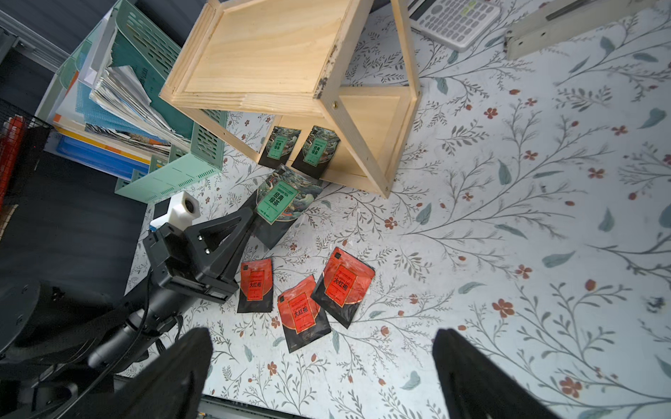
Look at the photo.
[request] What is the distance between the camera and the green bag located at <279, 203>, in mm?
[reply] approximately 276 mm
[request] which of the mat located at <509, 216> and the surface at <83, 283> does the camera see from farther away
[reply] the surface at <83, 283>
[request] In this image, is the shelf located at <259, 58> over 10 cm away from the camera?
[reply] yes
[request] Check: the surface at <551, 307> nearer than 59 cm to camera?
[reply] yes
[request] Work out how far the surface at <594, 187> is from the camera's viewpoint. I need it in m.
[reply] approximately 0.29 m
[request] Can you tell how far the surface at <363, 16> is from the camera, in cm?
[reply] approximately 21 cm
